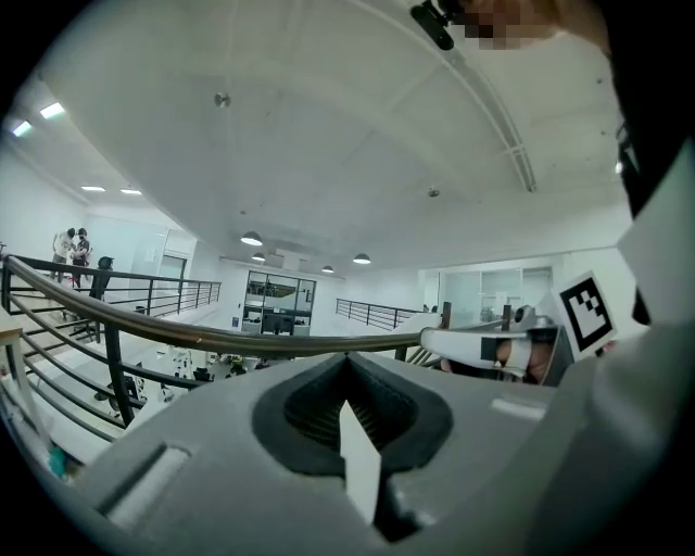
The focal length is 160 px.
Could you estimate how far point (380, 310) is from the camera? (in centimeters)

601.9 centimeters

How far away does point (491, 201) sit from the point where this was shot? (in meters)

2.848 meters

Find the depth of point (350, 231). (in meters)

5.800 meters

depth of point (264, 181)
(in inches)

133.2 inches

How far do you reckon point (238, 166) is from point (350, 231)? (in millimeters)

3971 millimeters

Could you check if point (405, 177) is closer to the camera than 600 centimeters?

Yes

